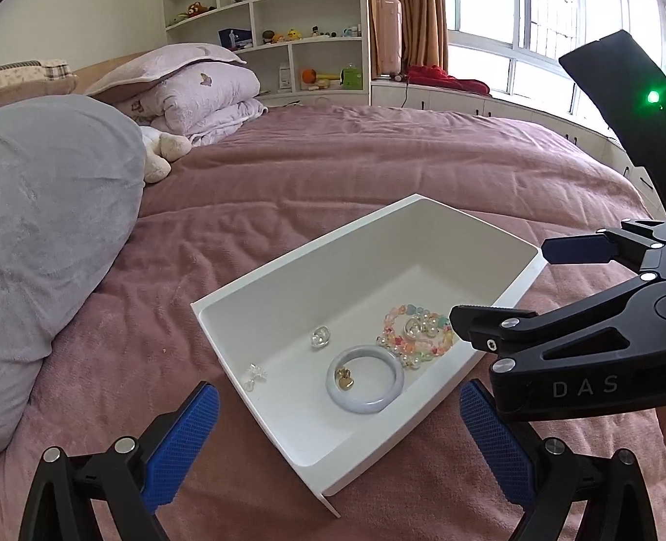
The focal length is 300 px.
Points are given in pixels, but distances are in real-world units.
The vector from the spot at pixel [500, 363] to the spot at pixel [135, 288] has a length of 47.9 cm.
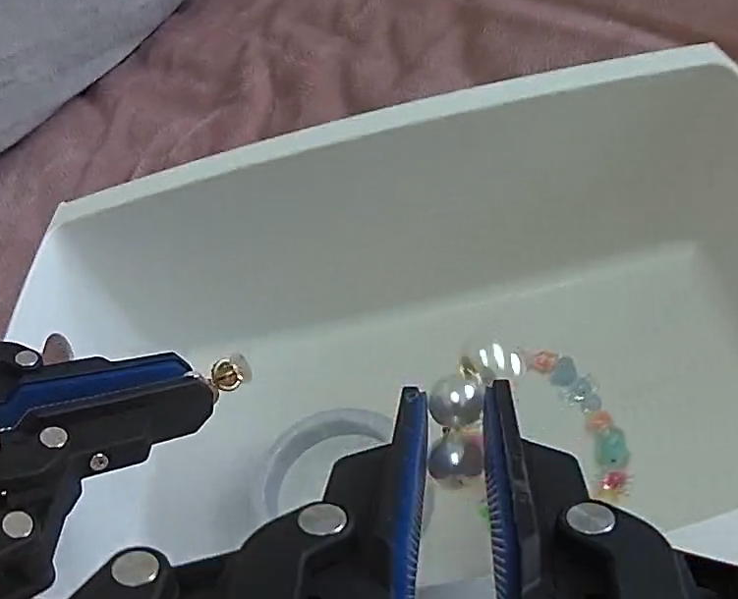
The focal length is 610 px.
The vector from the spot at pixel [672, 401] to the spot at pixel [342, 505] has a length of 17.5 cm.
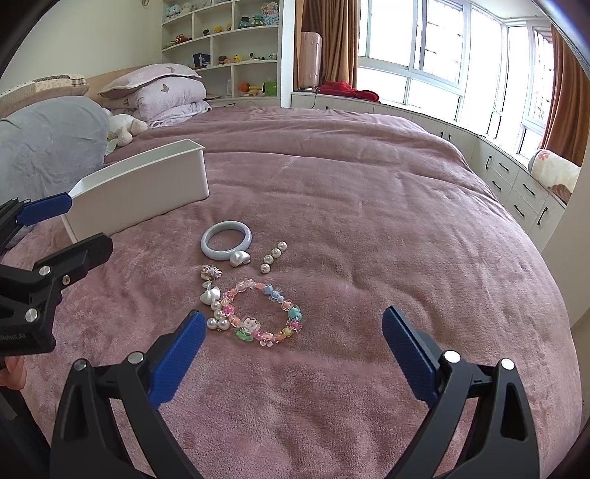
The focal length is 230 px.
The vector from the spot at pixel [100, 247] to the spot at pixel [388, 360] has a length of 23.5 cm.
